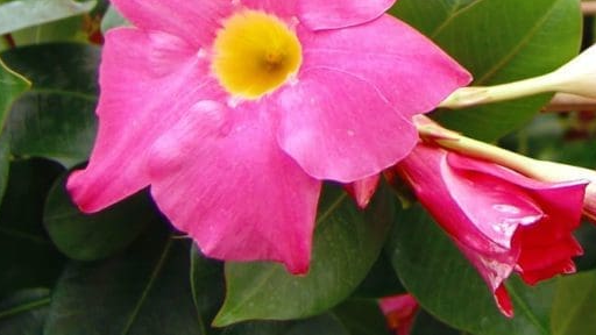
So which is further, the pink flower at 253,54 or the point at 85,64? the point at 85,64
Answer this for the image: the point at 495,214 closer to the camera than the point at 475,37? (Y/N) Y
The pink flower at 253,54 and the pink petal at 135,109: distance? 3.2 cm
